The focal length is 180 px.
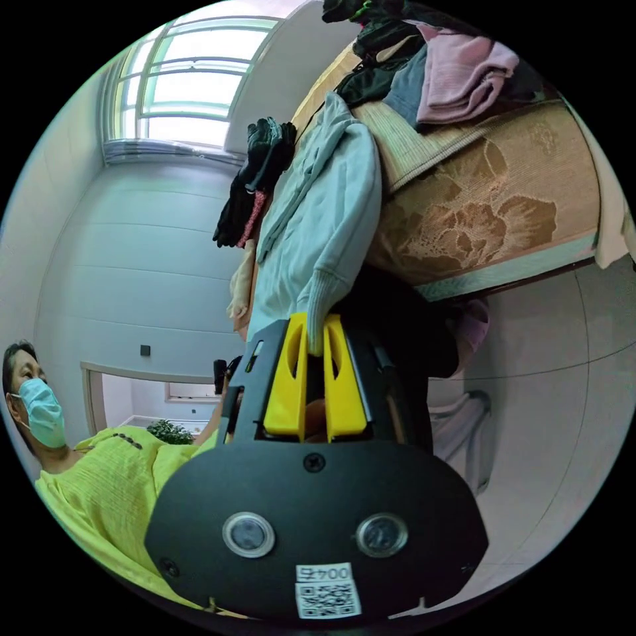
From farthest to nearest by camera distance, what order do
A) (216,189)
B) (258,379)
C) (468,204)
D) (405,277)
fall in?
(216,189)
(405,277)
(468,204)
(258,379)

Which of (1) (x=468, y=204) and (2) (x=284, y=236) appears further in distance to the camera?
(2) (x=284, y=236)

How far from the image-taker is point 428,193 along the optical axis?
122 mm

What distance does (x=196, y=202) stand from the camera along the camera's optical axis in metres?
1.42

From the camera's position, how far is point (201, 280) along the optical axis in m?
1.42

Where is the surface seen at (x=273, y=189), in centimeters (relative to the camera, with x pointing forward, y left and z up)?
(70.9, 20.9, 62.0)

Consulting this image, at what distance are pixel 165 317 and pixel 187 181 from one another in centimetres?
152.9

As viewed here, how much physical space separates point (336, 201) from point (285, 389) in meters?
0.23

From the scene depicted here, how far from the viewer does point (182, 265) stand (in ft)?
4.37

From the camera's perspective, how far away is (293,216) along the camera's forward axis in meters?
0.36

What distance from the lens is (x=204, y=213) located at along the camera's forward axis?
4.815 feet

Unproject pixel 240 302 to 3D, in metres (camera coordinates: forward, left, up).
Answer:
(0.728, 0.327, 0.088)

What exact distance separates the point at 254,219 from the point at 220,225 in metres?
0.23

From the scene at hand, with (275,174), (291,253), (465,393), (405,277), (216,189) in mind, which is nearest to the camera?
(405,277)

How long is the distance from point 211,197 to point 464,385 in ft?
8.05

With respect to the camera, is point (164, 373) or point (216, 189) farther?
point (216, 189)

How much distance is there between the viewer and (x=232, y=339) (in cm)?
151.1

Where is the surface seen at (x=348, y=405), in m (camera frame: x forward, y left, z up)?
(0.066, -0.011, -0.031)

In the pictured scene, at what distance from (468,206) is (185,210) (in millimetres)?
2186

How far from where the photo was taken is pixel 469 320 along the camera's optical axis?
384 mm

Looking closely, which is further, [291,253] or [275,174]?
[275,174]

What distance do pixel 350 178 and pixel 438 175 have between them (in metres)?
0.12

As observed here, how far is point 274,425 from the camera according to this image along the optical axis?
0.06 m
